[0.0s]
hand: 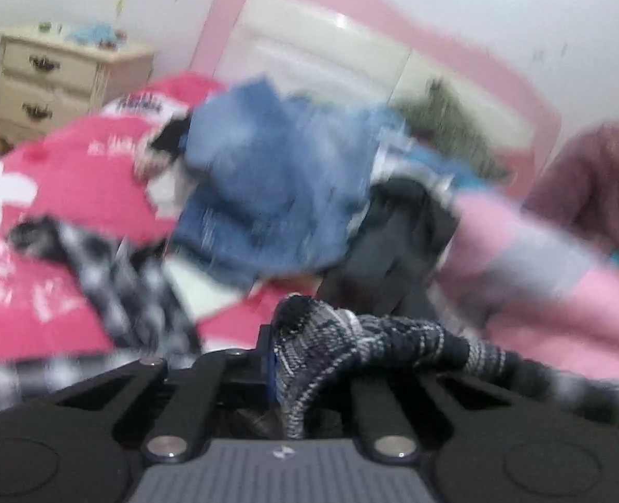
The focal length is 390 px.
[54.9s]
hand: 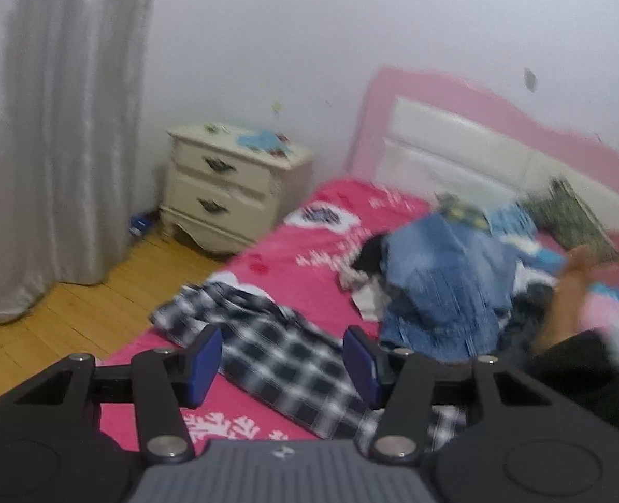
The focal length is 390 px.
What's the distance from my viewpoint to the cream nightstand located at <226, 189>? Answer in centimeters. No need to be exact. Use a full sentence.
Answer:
Looking through the camera, the cream nightstand located at <226, 189> is about 159 centimetres away.
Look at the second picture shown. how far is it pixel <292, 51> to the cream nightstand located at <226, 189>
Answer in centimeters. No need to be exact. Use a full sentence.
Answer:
Measured in 3D, the distance from pixel <292, 51> to the cream nightstand located at <226, 189> is 69 centimetres.
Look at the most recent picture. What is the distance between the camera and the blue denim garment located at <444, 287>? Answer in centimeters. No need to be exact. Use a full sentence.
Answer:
Relative to the camera, the blue denim garment located at <444, 287> sits at a depth of 76 centimetres.
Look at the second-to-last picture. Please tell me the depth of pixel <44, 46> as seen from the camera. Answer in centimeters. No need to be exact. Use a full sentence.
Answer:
The camera sees pixel <44, 46> at a depth of 96 centimetres.
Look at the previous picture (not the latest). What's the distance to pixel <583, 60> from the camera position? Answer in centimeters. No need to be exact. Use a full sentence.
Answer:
As far as I can tell, pixel <583, 60> is 118 centimetres from the camera.
